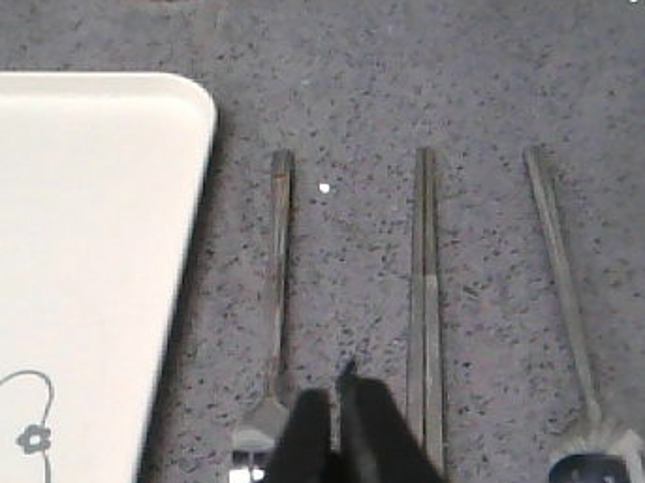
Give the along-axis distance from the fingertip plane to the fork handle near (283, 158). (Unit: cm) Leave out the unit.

28.9

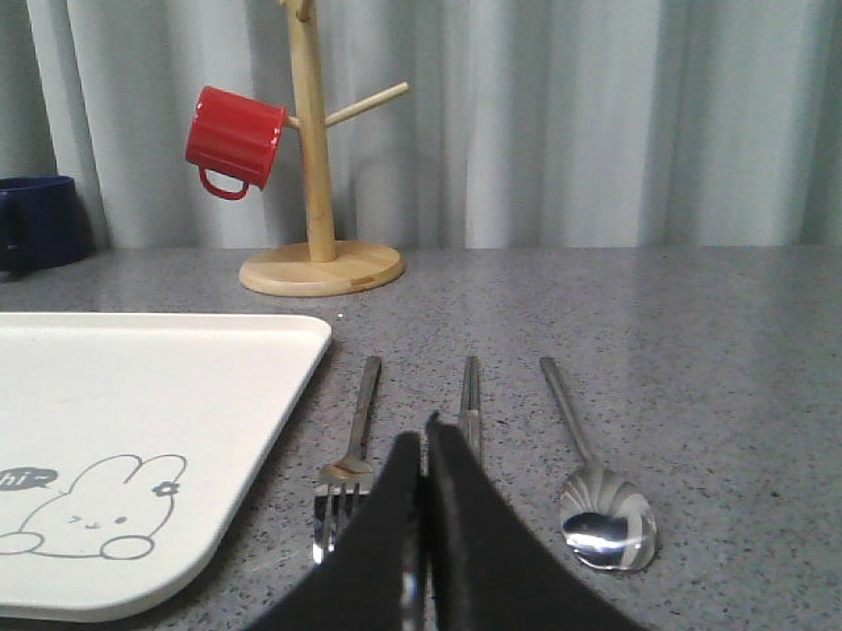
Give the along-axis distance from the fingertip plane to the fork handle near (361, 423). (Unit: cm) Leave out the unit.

19.6

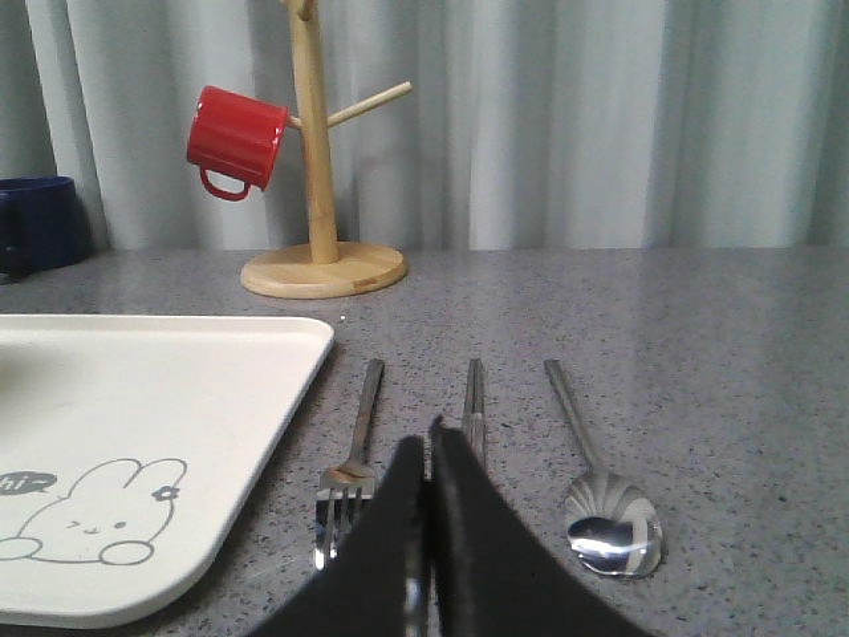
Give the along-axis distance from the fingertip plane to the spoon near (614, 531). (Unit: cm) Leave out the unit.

10.8

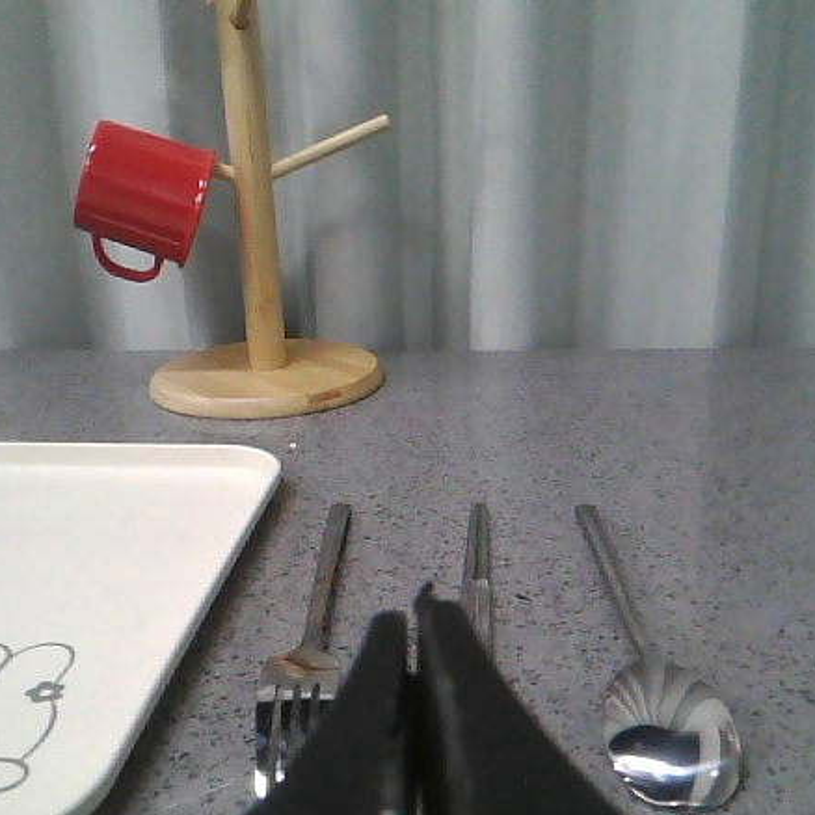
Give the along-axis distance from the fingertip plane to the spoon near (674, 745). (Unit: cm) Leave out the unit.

10.8

